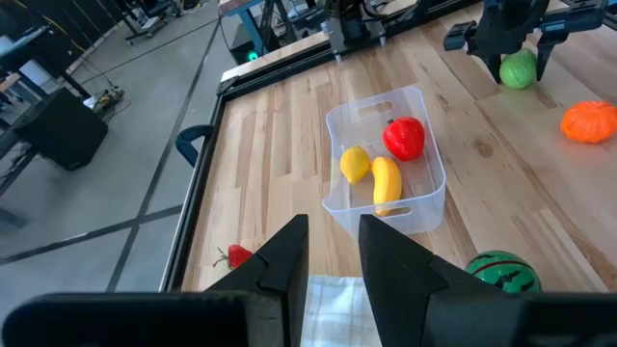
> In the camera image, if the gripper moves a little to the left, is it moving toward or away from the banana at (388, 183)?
away from
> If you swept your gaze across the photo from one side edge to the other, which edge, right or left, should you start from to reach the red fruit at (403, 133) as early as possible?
right
